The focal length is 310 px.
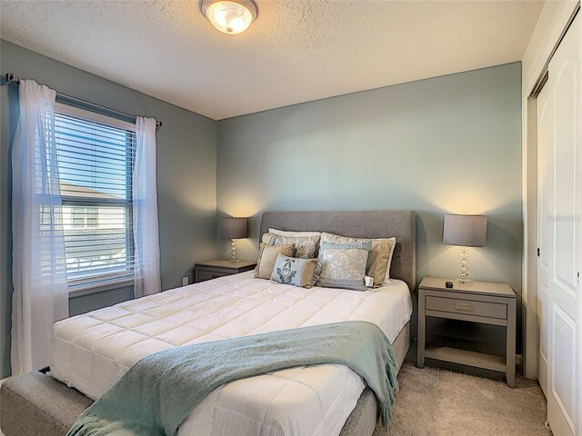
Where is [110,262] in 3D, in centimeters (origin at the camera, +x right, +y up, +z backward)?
(-176, -44, -302)

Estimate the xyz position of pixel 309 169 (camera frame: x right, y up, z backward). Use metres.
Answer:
(0.21, 0.56, -3.57)

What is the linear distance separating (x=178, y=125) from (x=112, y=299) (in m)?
2.06

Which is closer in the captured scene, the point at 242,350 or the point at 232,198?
the point at 242,350

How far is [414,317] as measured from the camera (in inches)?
115

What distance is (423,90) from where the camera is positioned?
2.98 meters

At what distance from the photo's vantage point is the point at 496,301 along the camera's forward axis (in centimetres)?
234

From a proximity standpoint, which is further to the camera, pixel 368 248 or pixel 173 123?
pixel 173 123

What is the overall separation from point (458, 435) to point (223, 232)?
9.64 feet

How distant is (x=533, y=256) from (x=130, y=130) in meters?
3.79

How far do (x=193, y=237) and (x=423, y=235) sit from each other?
8.82ft

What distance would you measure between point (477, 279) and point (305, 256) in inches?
61.3

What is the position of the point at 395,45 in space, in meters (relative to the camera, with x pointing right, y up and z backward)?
(0.80, 1.32, -2.38)

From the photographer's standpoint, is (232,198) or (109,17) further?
(232,198)

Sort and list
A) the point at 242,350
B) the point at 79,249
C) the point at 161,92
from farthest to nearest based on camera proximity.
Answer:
the point at 161,92 > the point at 79,249 > the point at 242,350

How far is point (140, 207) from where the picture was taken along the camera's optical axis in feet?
10.6

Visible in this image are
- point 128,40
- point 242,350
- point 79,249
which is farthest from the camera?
point 79,249

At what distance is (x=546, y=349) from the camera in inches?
78.4

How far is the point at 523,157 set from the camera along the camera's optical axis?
8.45ft

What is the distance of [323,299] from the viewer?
2.25 metres

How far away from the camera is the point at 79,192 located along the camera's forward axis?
109 inches

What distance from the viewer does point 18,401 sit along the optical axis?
155 cm

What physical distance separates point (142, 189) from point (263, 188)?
1.38 metres
